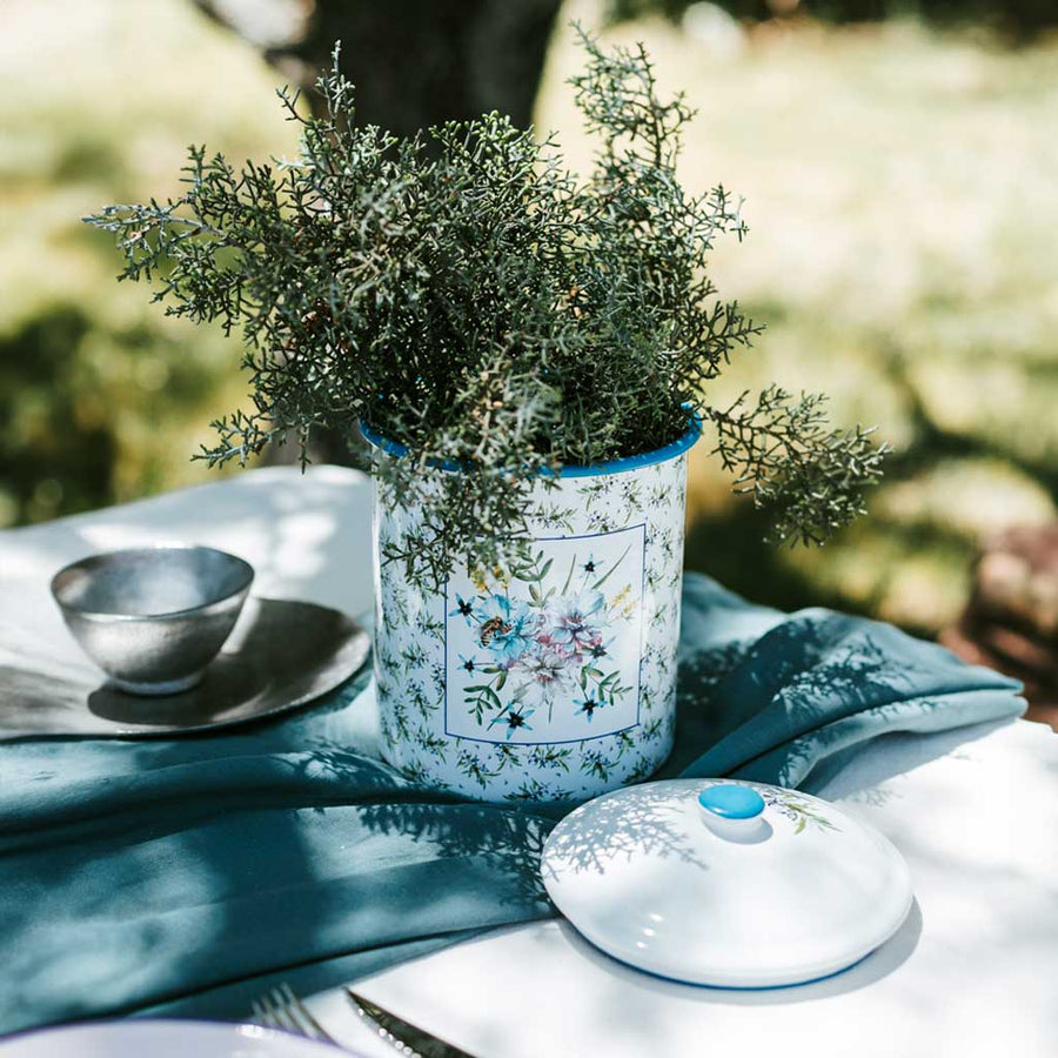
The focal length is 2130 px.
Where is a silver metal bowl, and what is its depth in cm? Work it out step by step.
Position in the image: (153, 613)
Endpoints: (64, 620), (245, 601)
Apparent size = sqrt((245 - 64)^2 + (620 - 601)^2) = 182 px
True size ≈ 9.6 cm
Distance from the camera = focal length * true size / apparent size = 2130 * 9.6 / 182 = 112.4 cm
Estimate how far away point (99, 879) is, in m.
0.961
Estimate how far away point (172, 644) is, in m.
1.095
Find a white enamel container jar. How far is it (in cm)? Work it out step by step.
Position in the image: (541, 641)
Endpoints: (417, 778), (696, 422)
Apparent size = sqrt((696 - 417)^2 + (778 - 422)^2) = 452 px
True size ≈ 21.6 cm
Distance from the camera = focal length * true size / apparent size = 2130 * 21.6 / 452 = 101.8 cm
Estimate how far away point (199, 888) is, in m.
0.952
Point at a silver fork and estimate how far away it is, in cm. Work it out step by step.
Position in the image: (288, 1015)
Endpoints: (259, 999), (335, 1040)
Apparent size = sqrt((335 - 259)^2 + (1040 - 999)^2) = 86 px
True size ≈ 3.6 cm
Distance from the camera = focal length * true size / apparent size = 2130 * 3.6 / 86 = 89.2 cm
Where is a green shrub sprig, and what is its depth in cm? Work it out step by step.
Position in the image: (486, 307)
Endpoints: (86, 219), (879, 448)
Apparent size = sqrt((879 - 86)^2 + (448 - 219)^2) = 825 px
True size ≈ 38.0 cm
Distance from the camera = focal length * true size / apparent size = 2130 * 38.0 / 825 = 98.1 cm
